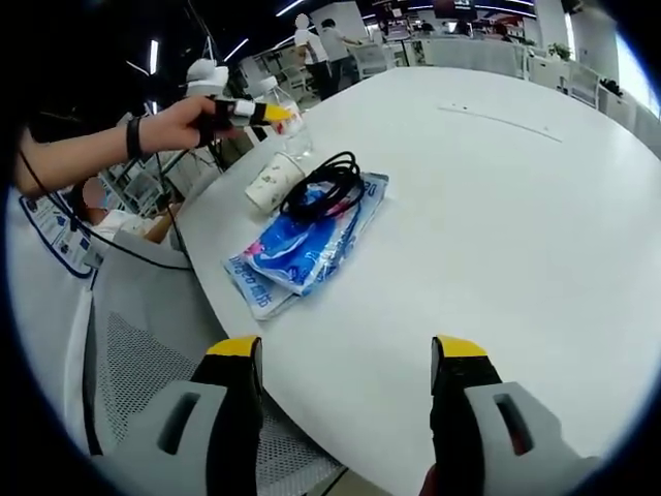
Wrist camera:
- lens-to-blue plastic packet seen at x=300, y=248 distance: 228mm
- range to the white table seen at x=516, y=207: 189mm
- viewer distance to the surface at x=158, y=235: 763mm
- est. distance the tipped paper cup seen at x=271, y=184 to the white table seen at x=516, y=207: 322mm
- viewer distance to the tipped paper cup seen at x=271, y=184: 292mm
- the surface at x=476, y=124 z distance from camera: 312mm
